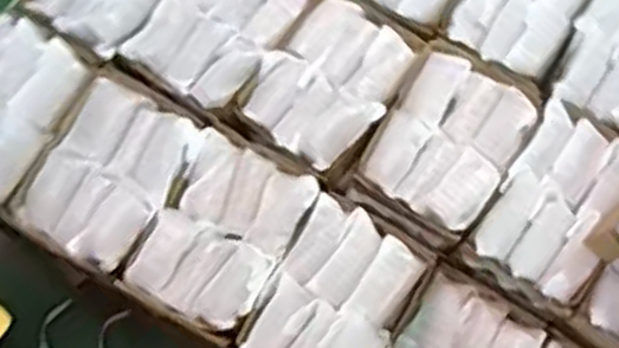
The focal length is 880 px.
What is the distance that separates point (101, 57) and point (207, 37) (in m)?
0.129

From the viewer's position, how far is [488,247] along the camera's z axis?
994 millimetres

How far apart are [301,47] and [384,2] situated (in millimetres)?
116

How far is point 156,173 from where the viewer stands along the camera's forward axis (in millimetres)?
1030

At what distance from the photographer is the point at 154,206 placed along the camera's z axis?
101.7cm

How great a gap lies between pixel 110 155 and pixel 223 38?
0.192 m

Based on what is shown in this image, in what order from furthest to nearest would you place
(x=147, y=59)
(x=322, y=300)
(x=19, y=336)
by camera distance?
(x=19, y=336) > (x=147, y=59) > (x=322, y=300)

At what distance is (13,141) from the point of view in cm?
104.8

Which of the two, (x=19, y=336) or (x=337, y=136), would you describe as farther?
(x=19, y=336)

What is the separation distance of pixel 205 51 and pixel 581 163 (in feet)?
1.535

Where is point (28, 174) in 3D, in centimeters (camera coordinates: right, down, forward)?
(-32.3, 0.0, 104.9)

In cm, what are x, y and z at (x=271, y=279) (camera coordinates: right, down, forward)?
(-4.2, 11.8, 99.8)

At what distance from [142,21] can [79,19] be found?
74 mm

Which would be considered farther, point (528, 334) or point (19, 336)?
point (19, 336)

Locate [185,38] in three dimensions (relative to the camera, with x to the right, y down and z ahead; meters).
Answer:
(-0.151, -0.165, 1.083)

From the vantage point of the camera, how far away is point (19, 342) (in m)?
1.340

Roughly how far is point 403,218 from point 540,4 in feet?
1.032

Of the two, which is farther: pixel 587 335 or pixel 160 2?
pixel 160 2

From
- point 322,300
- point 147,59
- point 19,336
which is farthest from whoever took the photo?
point 19,336

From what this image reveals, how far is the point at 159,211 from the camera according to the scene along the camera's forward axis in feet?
3.385

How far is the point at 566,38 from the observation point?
1.067 metres

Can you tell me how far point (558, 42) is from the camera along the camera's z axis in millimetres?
1065

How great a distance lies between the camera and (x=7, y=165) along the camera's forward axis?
1.044m
